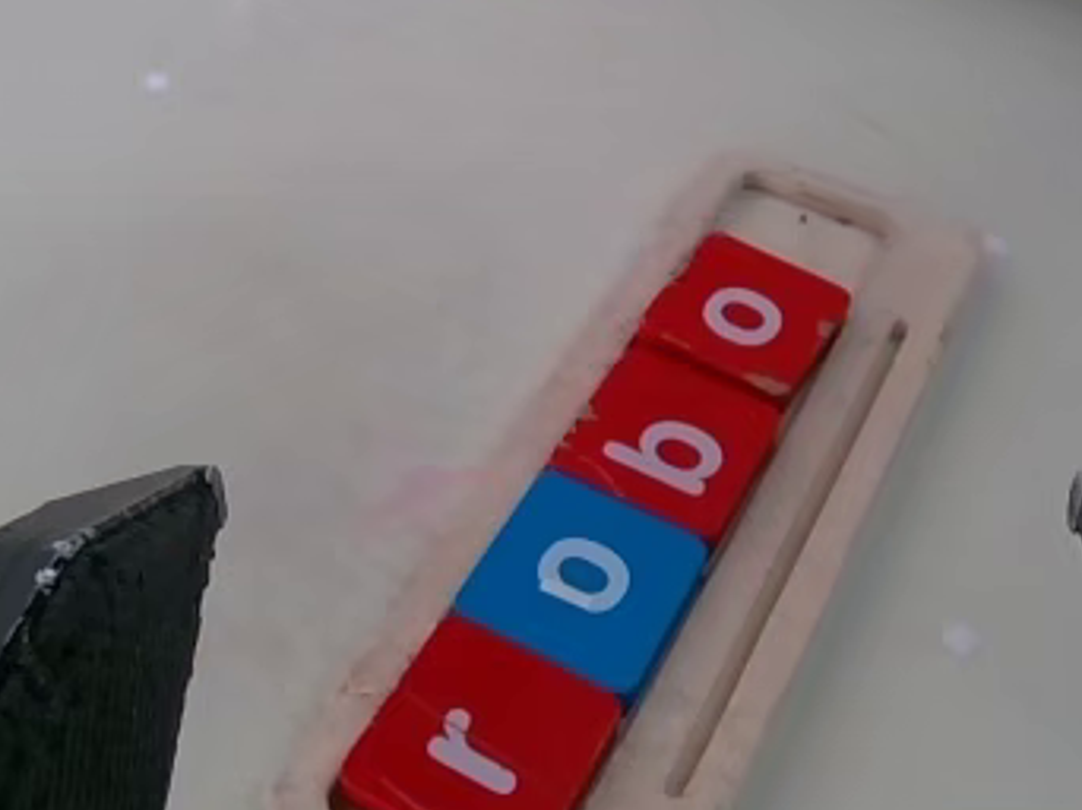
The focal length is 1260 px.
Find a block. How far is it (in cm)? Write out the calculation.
Position in the image: (479, 760)
Endpoints: (389, 697), (577, 807)
Size in the image = √((577 − 389)² + (807 − 697)²) = 218 px
Actual size ≈ 3.1 cm
Distance = focal length × actual size / size in the image = 1260 × 3.1 / 218 = 17.9 cm
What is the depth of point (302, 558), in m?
0.205
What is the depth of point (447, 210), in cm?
25.6
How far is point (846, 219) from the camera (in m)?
0.260
